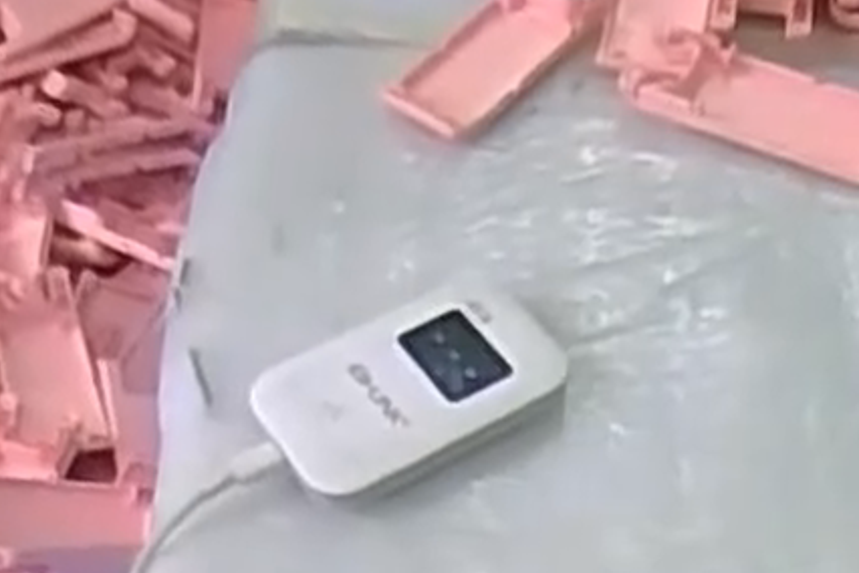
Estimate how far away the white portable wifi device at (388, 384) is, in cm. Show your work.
Opposite edges: (278, 452), (543, 325)
Actual size ~ 9.5 cm
Size in the image = sqrt((543 - 278)**2 + (452 - 325)**2) = 294 px
Focal length ~ 1620 px
Depth = focal length * actual size / size in the image = 1620 * 9.5 / 294 = 52.3 cm
